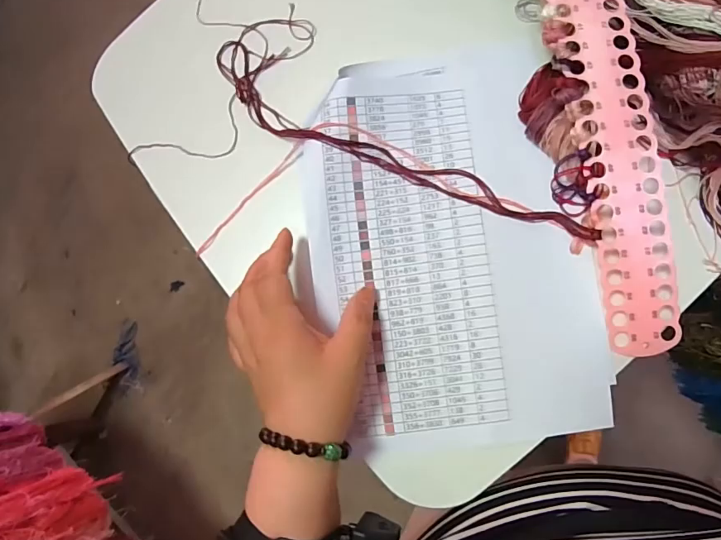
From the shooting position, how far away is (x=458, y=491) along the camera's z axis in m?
0.350

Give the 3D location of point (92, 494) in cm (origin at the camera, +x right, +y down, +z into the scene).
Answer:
(-63.7, 46.7, 96.4)

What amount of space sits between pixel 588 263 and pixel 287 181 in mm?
241

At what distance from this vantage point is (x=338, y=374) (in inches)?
12.86

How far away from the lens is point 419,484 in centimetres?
35.4

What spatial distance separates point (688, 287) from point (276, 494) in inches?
13.38

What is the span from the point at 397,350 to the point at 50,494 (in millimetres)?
929

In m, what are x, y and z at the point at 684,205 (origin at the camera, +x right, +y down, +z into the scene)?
(0.251, -0.061, 0.344)

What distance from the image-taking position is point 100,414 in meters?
1.499

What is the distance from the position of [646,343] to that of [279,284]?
0.265 meters

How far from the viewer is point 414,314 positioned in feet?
1.223

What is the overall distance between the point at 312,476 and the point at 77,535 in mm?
866

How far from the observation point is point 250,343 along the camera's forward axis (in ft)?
1.138

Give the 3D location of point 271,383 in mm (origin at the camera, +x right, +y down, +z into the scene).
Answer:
(-60, 73, 329)

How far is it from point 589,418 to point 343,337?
189 mm

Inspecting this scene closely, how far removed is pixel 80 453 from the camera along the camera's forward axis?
60.51 inches

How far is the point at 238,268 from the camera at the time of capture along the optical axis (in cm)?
40.1

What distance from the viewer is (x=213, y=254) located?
0.415 metres
